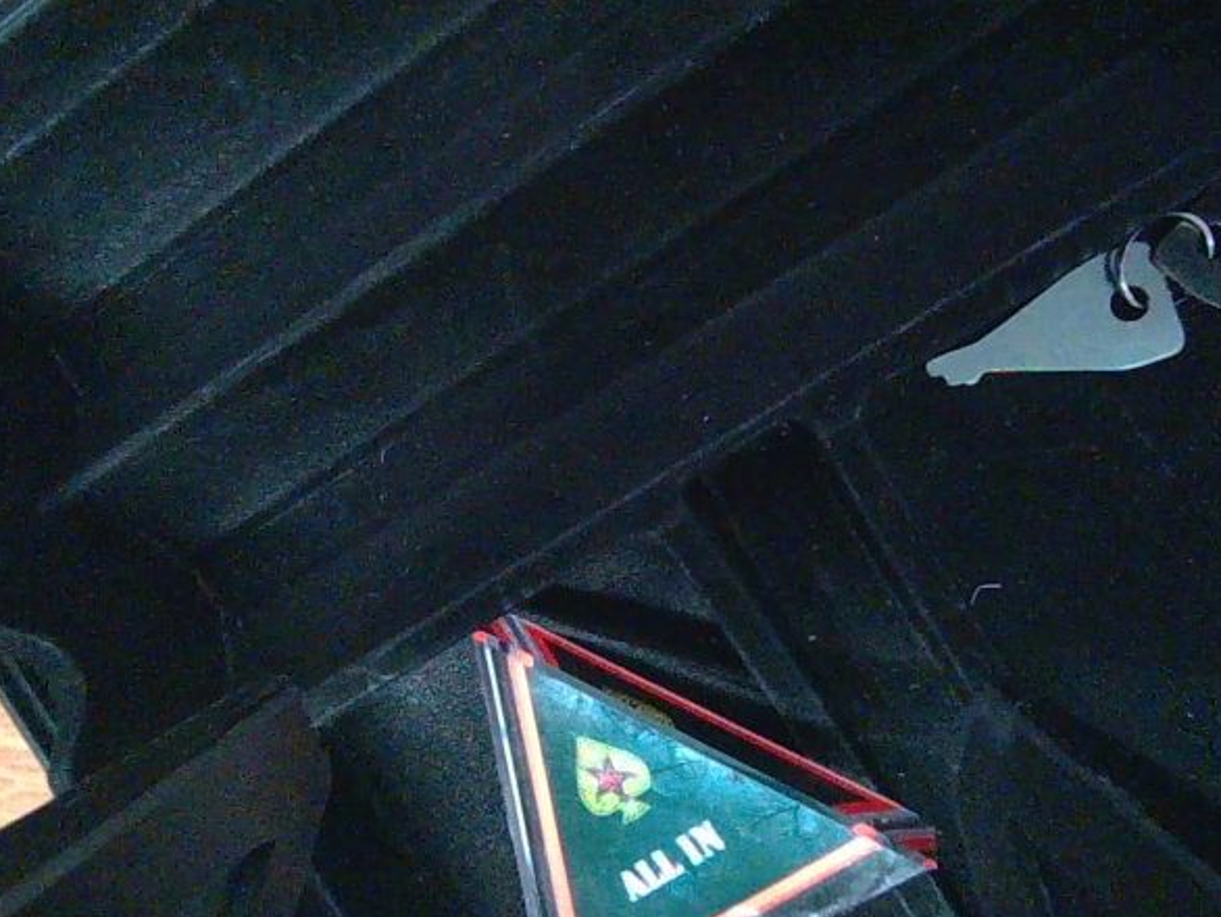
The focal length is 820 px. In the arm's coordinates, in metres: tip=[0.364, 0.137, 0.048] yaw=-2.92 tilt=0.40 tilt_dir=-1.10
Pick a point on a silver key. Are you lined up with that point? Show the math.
Silver key: pixel (1063, 330)
Where the gripper would land: (659, 629)
Gap right in the image ≈ 0.060 m
Gap up in the image ≈ 0.048 m
Image right, in the arm's axes = (cos(yaw), sin(yaw)) = (cos(-2.92), sin(-2.92)) = (-0.976, -0.220)
Image up, in the arm's axes = (-sin(yaw), cos(yaw)) = (0.220, -0.976)
Move = gap right × image right + gap up × image up = 0.060 × (-0.976, -0.220) + 0.048 × (0.220, -0.976) = (-0.048, -0.060) m
Target = tip + move = (0.364, 0.137) + (-0.048, -0.060) = (0.316, 0.077) m
Length of the move = √((-0.048)² + (-0.060)²) = 0.077 m
Lined up (within 0.02 m)? 0.077 ≥ 0.02, so no
